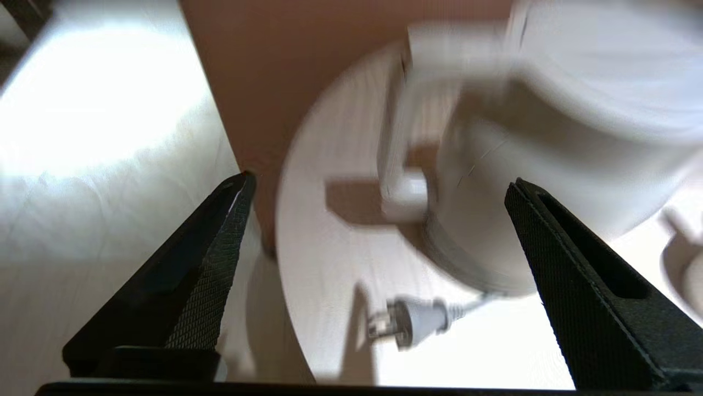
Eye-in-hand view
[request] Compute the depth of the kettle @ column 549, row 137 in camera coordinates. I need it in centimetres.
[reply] 17.8 centimetres
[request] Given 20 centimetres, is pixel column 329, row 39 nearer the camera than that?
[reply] no
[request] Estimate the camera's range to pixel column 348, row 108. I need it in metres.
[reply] 0.408 metres
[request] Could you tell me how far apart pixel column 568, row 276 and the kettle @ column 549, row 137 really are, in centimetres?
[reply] 10.8 centimetres
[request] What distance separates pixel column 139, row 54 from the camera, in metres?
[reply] 1.500 metres
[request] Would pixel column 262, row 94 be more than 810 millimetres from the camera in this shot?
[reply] no
